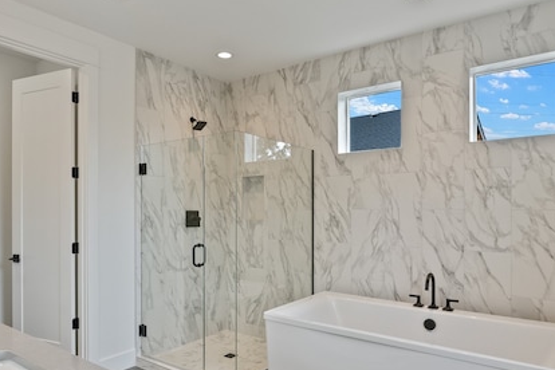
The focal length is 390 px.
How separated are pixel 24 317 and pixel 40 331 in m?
0.23

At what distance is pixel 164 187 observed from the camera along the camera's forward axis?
3.71 m

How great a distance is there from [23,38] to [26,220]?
1520 millimetres

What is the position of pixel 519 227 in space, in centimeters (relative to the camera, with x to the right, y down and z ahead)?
(172, 31, 277)

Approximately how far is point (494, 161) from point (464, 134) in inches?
11.6

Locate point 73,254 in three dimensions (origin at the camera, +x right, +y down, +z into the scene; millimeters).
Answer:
(-1690, 577, 3146)

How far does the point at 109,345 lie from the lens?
3236mm

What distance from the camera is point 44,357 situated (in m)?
1.21

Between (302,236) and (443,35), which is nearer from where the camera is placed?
(443,35)

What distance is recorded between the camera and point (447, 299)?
2.92 m

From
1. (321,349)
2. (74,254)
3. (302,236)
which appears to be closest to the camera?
(321,349)

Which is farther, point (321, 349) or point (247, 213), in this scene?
point (247, 213)

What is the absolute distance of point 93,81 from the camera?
10.7 ft

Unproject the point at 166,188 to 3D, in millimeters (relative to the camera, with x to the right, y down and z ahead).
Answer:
(-1061, 42, 3710)

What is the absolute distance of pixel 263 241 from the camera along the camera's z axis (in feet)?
11.9

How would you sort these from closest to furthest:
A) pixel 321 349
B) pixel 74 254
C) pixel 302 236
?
1. pixel 321 349
2. pixel 74 254
3. pixel 302 236

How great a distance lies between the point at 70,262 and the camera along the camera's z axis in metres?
3.14

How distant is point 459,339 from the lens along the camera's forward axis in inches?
107

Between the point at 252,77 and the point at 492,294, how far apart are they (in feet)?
10.2

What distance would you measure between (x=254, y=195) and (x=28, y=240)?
2.01 m

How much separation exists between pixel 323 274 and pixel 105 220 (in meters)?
2.03

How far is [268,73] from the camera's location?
4.22 m

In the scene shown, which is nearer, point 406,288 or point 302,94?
point 406,288
